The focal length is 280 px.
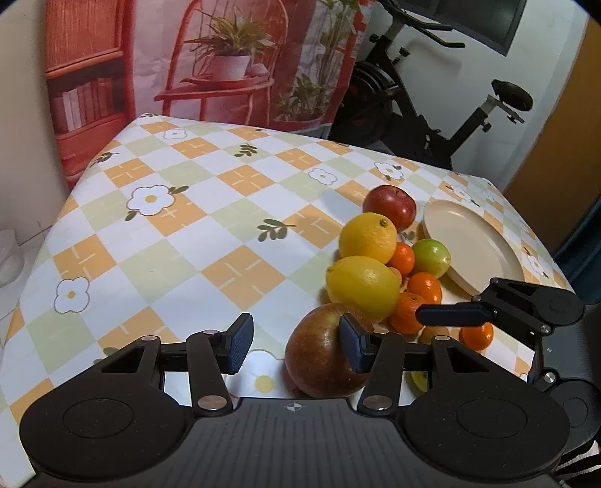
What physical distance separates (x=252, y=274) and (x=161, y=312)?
8.8 cm

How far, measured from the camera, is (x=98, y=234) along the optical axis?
23.4cm

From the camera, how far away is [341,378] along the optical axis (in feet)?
0.476

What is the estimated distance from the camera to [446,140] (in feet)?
3.642

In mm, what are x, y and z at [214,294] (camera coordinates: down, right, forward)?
(33, -67, 228)

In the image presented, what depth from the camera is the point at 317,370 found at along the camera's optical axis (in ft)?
0.480

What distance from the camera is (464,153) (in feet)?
4.253

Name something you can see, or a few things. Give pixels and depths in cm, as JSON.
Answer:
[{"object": "exercise bike", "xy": [410, 130], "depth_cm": 120.8}, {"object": "green fruit", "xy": [432, 257], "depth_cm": 26.9}, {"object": "red apple", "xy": [391, 205], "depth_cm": 29.0}, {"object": "brown-red apple", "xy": [319, 357], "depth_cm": 14.7}, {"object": "cream plate", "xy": [473, 240], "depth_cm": 37.9}]

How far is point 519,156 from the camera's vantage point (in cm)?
107.6

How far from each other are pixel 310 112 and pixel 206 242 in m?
1.087

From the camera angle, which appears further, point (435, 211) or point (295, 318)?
point (435, 211)

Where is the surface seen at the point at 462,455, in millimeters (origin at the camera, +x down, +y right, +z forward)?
(40, 33, 37)

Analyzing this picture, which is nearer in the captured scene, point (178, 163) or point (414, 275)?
point (414, 275)

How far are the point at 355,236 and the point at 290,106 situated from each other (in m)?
0.972

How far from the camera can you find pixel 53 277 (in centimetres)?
18.8

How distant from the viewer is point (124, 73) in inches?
18.19

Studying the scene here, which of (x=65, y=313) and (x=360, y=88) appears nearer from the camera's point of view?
(x=65, y=313)

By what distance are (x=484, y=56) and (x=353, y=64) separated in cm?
73.5
